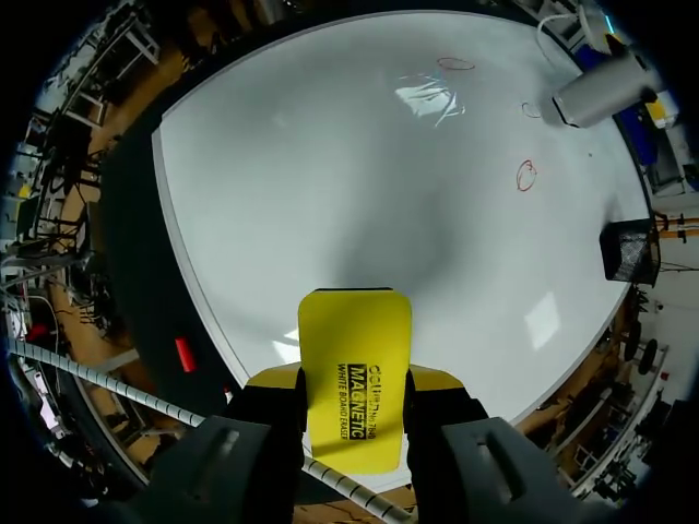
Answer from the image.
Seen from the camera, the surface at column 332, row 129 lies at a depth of 18 cm.
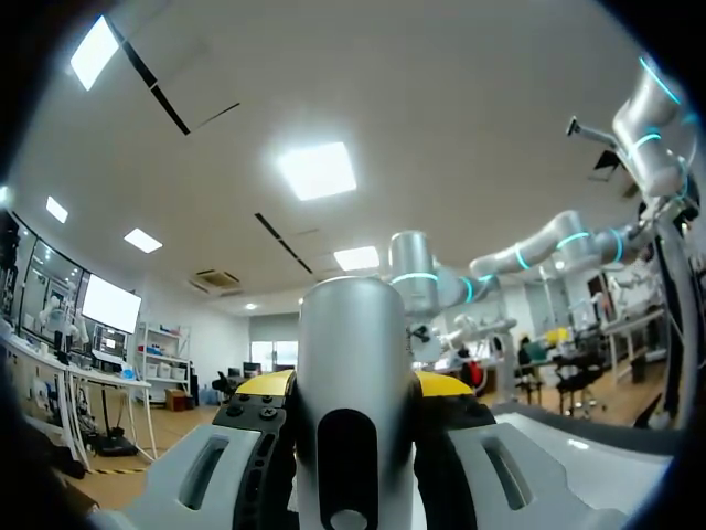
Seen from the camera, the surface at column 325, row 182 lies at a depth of 206 cm.
